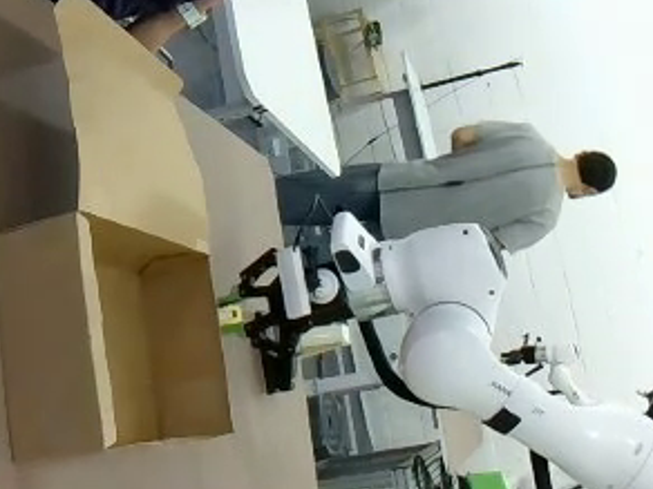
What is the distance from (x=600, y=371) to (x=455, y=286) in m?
3.56

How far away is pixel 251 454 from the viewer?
3.318ft

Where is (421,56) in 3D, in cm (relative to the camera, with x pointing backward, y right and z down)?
(-465.9, 57.0, -109.8)

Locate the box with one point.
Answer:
[108, 340]

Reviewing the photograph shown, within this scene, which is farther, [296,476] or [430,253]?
[296,476]

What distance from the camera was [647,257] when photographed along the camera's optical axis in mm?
4128

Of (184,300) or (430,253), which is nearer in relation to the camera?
(184,300)

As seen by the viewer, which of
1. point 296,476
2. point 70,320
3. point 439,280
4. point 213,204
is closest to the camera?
point 70,320

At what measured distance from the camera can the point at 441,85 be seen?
4.61 meters

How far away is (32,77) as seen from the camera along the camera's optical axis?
2.298 feet

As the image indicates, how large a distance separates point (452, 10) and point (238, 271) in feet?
12.82

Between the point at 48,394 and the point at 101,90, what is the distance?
0.26 metres

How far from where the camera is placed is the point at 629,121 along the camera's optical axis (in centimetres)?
423.2

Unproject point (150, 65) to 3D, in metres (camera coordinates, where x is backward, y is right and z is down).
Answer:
(-0.768, -0.169, -0.177)

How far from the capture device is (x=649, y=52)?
166.19 inches

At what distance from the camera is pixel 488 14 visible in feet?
14.92

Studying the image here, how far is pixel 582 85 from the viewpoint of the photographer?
4.33 m

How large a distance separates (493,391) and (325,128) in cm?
100.5
